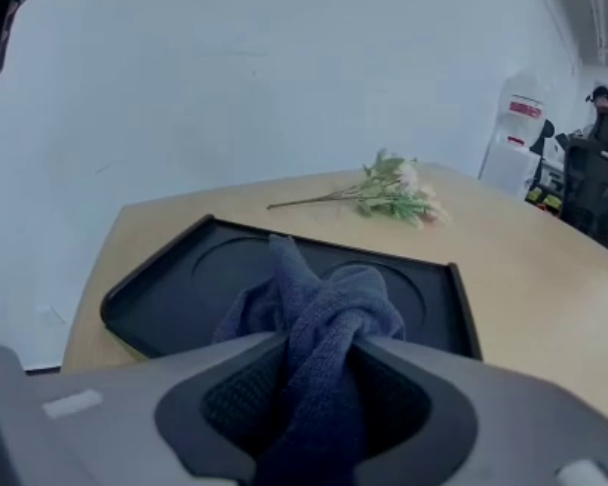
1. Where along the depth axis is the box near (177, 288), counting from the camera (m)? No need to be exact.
0.23 metres.
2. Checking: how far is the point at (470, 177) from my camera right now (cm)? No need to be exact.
63 centimetres.
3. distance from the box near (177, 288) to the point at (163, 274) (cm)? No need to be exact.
3 centimetres.
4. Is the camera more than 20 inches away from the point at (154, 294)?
No.
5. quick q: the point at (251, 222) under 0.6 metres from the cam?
Yes.
